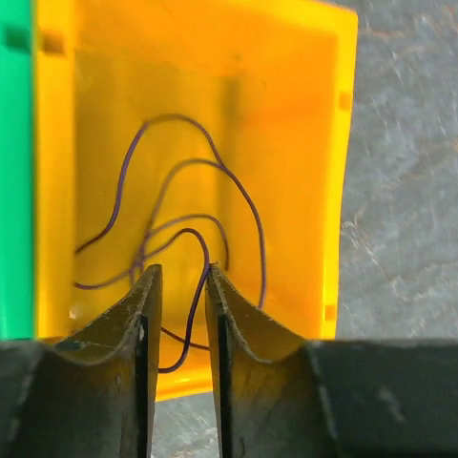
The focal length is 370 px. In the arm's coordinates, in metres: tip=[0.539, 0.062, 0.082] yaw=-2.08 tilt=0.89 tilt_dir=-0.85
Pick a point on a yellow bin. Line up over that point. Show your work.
Yellow bin: at (259, 71)
Going straight down, the gripper lands at: (142, 257)
Offset right in the image ≈ 0.049 m
Offset up in the image ≈ 0.094 m
Image right, in the arm's axes = (cos(yaw), sin(yaw)) = (cos(-2.08), sin(-2.08)) = (-0.487, -0.873)
Image up, in the arm's axes = (-sin(yaw), cos(yaw)) = (0.873, -0.487)
Move = offset right × image right + offset up × image up = 0.049 × (-0.487, -0.873) + 0.094 × (0.873, -0.487) = (0.058, -0.089) m
Target = tip + move = (0.539, 0.062) + (0.058, -0.089) = (0.597, -0.027) m
Length of the move = √(0.058² + (-0.089)²) = 0.106 m
Lined up before moving (within 0.02 m)? 0.106 ≥ 0.02, so no
